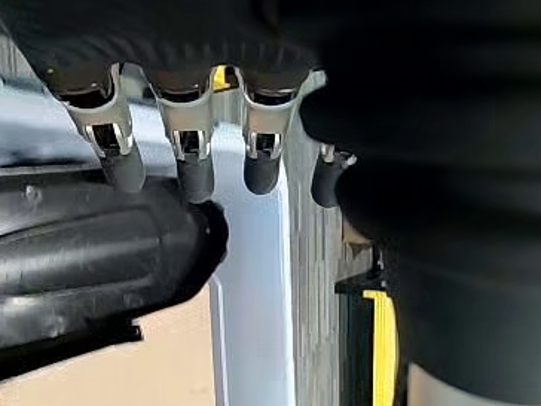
The camera depth at the spot at (x=127, y=156) is 17 centimeters.
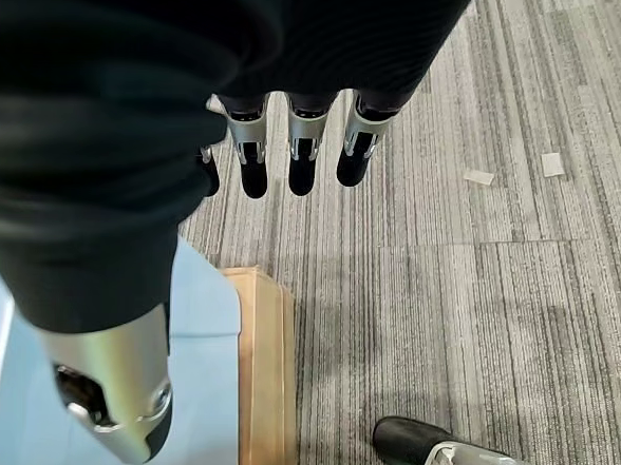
The camera depth at the spot at (x=182, y=165) is 6 centimeters.
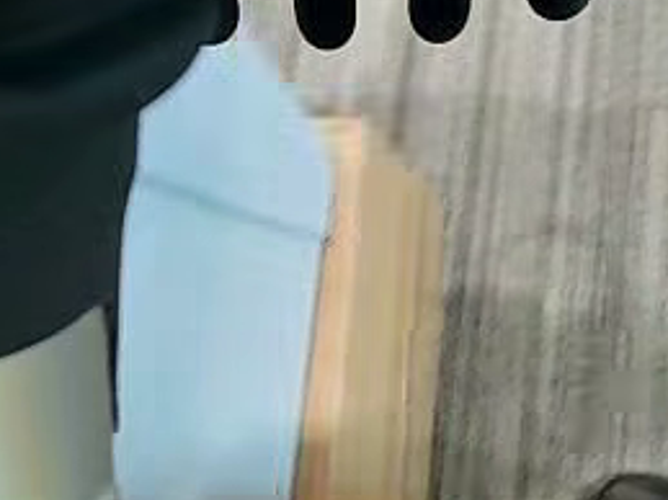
The camera depth at the spot at (x=455, y=24) is 19 centimeters.
